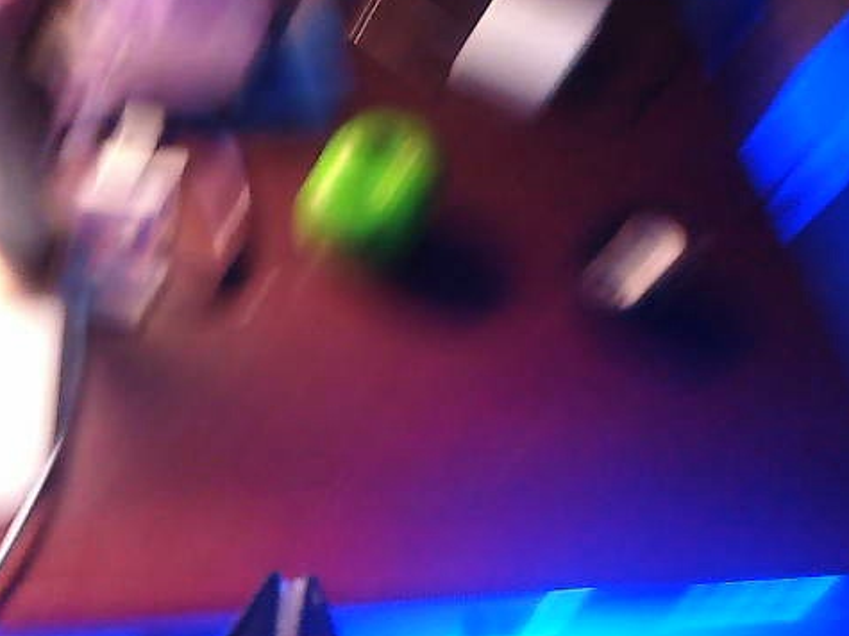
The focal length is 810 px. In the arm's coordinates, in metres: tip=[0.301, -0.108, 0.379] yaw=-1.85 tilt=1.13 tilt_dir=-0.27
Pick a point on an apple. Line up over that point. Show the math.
Apple: pixel (370, 183)
Going straight down, the gripper lands: below the image
Offset right in the image ≈ 0.007 m
Offset up in the image ≈ 0.291 m
Image right, in the arm's axes = (cos(yaw), sin(yaw)) = (cos(-1.85), sin(-1.85)) = (-0.276, -0.961)
Image up, in the arm's axes = (-sin(yaw), cos(yaw)) = (0.961, -0.276)
Move = offset right × image right + offset up × image up = 0.007 × (-0.276, -0.961) + 0.291 × (0.961, -0.276) = (0.278, -0.087) m
New position = tip + move = (0.301, -0.108) + (0.278, -0.087) = (0.579, -0.195) m
Distance to move = √(0.278² + (-0.087)²) = 0.291 m
Lined up before the move (within 0.02 m)? 0.291 ≥ 0.02, so no
